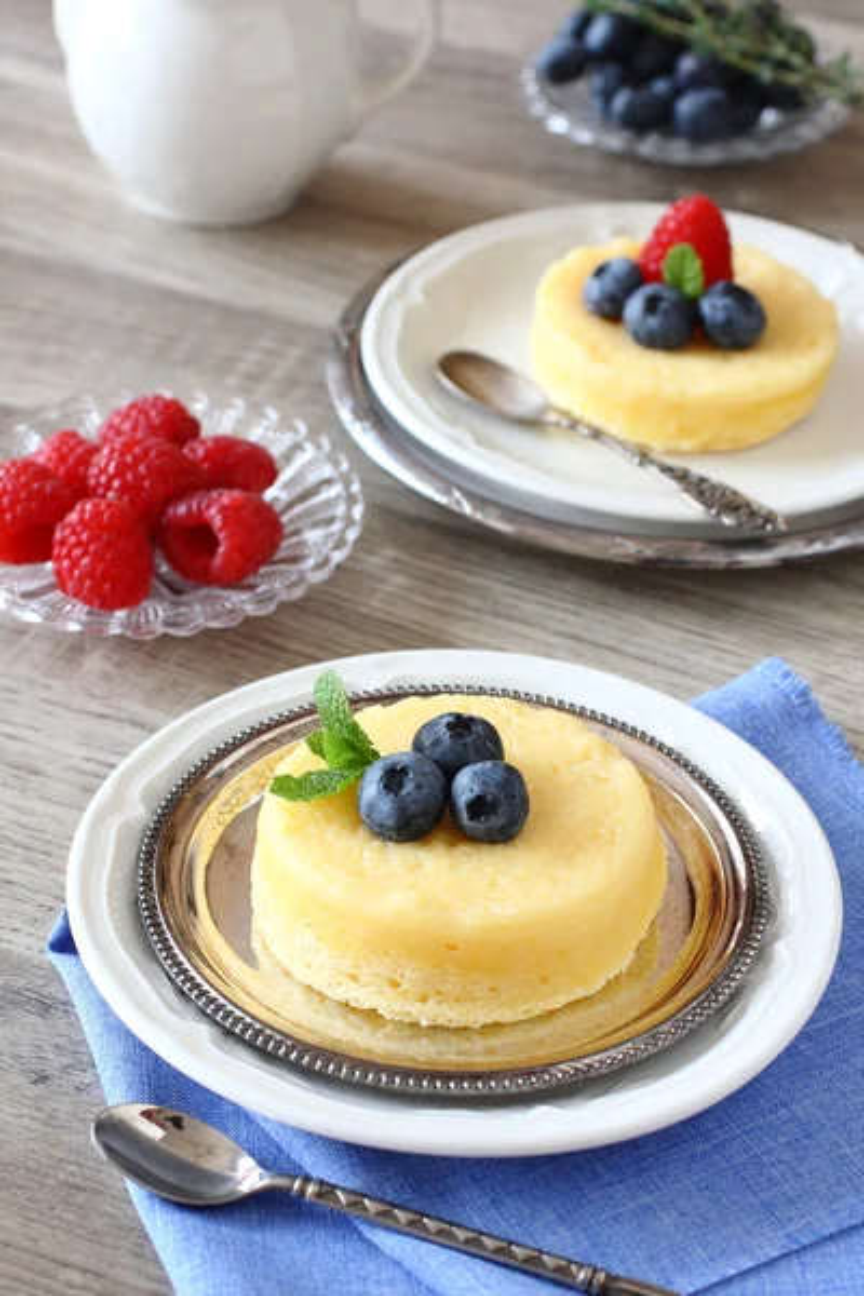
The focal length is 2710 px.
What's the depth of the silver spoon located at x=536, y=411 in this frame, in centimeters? About 75.2 centimeters.
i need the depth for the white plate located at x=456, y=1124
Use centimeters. Approximately 49.6 centimeters.
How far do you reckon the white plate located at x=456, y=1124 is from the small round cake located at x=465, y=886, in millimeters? 48 millimeters or so.
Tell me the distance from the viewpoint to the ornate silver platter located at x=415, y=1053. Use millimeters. I'd estimate 521 millimeters.
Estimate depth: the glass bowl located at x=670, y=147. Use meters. 0.932 meters, roughly.
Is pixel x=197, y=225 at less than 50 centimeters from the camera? No
